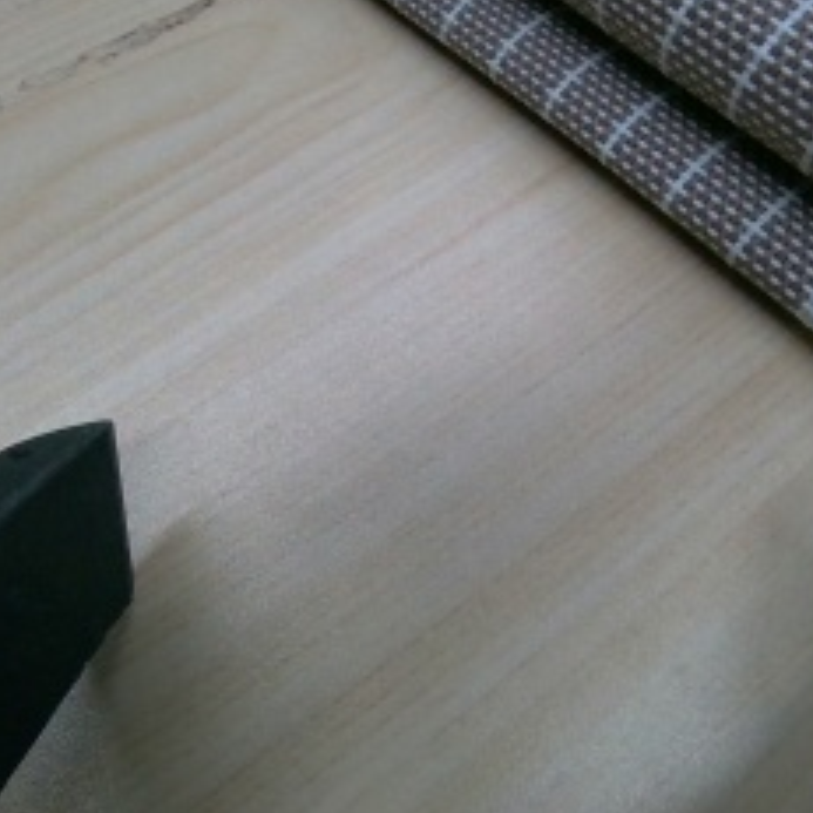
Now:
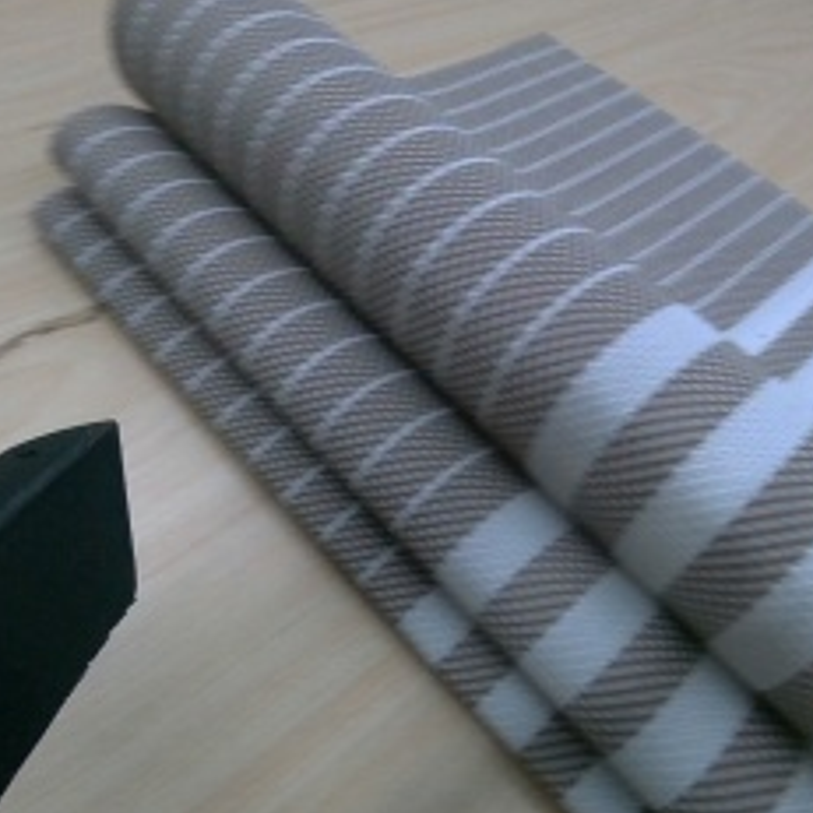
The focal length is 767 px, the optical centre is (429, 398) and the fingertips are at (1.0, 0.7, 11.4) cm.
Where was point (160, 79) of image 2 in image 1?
out of view
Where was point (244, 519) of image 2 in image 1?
[542, 188]
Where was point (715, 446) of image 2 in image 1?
out of view
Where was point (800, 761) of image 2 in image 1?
out of view
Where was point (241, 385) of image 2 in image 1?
[528, 3]
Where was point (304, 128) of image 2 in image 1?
out of view
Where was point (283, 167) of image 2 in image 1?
out of view
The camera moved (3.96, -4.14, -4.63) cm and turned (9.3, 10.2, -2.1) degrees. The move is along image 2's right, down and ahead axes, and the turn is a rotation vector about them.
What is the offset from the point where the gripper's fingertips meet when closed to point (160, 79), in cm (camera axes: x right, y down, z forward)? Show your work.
Same point in image 1: out of view, so can't triangulate
Depth ~ 20.1 cm
Right of the camera = (x - centre x) * depth / focal length = (160 - 429) * 20.1 / 767 = -7.0 cm
Down from the camera = (y - centre y) * depth / focal length = (79 - 398) * 20.1 / 767 = -8.4 cm
From the fingertips = (right, down, depth) - fingertips = (-7.0, -8.4, 20.1) - (1.0, 0.7, 11.4) = (-8.0, -9.1, 8.7) cm
Between the fingers? no
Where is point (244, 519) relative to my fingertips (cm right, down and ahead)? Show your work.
Same point in image 1: (542, 188)
Lens distortion: small
Without the rotation = (542, 188) rotated by (-9.3, -10.2, 2.1) degrees = (408, 321)
Disparity in y = 321 - 519 = -198 px
Pixels from centre = 321 - 398 = -77 px
Depth = (focal length * move down - pixels from centre * move ahead) / disparity = (767 * (-4.14) - (-77) * (-4.63)) / (-198) = (-3175.38 - 356.51) / (-198) = -3531.89 / (-198) = 17.8 cm
Right of the camera = (x - centre x) * depth / focal length = (244 - 429) * 17.8 / 767 = -4.3 cm
Down from the camera = (y - centre y) * depth / focal length = (519 - 398) * 17.8 / 767 = 2.8 cm
From the fingertips = (right, down, depth) - fingertips = (-4.3, 2.8, 17.8) - (1.0, 0.7, 11.4) = (-5.3, 2.1, 6.4) cm
Between the fingers? no
